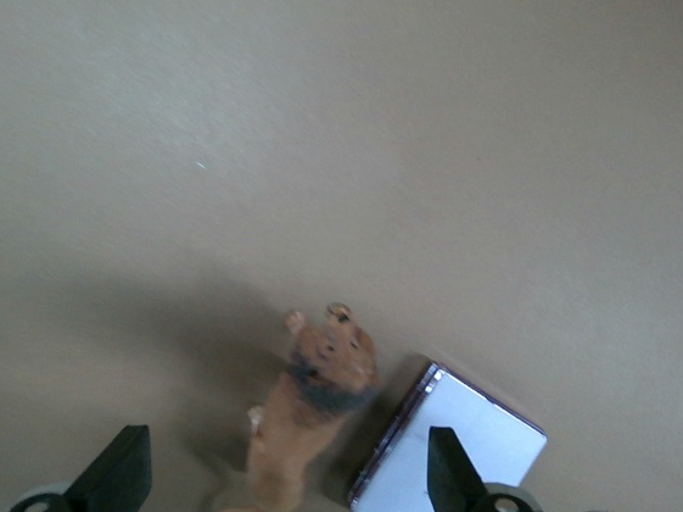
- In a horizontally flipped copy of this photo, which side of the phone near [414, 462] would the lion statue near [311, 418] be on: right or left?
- Right
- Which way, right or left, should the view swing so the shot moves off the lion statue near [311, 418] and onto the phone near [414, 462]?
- Right
